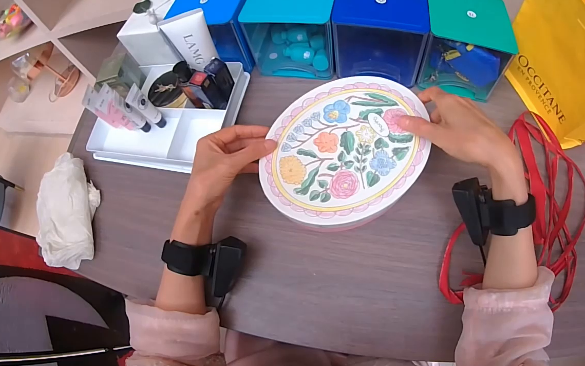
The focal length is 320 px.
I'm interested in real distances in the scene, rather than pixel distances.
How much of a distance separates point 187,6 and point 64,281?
0.81 m

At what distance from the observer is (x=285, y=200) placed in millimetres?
333

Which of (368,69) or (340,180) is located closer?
(340,180)

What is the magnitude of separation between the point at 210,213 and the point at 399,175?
211 mm

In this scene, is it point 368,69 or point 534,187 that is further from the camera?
point 368,69

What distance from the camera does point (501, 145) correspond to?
0.761ft

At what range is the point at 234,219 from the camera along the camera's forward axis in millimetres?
415

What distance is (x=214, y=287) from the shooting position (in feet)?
1.15

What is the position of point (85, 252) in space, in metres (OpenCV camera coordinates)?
(-0.321, 0.103, 0.404)

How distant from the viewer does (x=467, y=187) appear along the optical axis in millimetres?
291

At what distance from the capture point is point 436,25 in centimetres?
32.2

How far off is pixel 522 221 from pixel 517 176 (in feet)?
0.14

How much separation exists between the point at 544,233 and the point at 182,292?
463 mm

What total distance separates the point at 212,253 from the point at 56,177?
1.086 feet

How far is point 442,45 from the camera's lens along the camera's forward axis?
38.9 cm

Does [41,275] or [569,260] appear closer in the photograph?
[569,260]

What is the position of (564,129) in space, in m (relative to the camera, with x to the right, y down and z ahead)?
(0.404, -0.085, 0.337)

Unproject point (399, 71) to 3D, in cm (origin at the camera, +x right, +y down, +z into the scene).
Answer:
(15.1, -16.2, 41.8)

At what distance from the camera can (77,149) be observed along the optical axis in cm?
50.2

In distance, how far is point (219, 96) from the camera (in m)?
0.43

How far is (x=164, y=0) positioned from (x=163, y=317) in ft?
1.59
